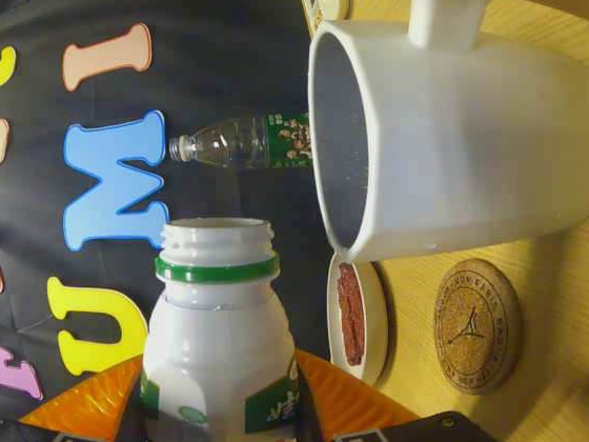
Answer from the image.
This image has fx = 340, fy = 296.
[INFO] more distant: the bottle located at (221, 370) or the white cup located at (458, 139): the bottle
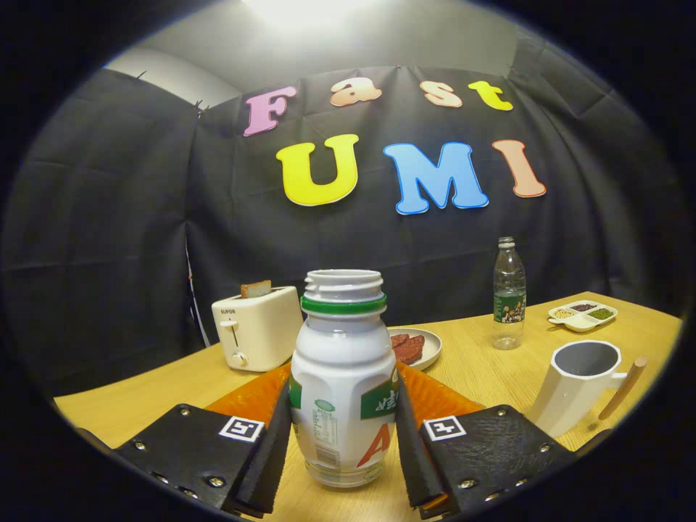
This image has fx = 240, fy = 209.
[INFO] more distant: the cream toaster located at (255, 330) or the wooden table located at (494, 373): the cream toaster
